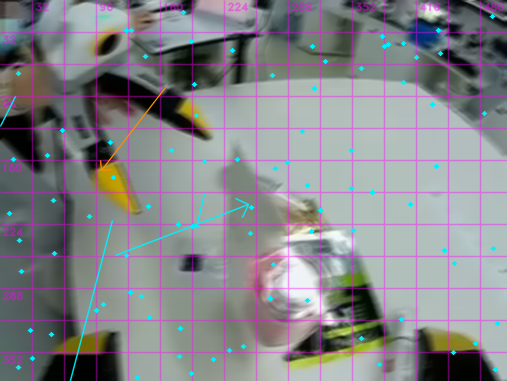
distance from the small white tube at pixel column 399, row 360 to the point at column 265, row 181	274 mm.
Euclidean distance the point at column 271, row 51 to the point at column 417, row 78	1888 mm.
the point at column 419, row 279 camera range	291 mm.
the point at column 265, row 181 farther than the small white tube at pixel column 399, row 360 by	162 mm.
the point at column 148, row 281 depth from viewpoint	274 mm.
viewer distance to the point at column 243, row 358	223 mm.
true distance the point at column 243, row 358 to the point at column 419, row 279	247 mm.
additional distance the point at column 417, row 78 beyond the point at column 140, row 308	1783 mm.
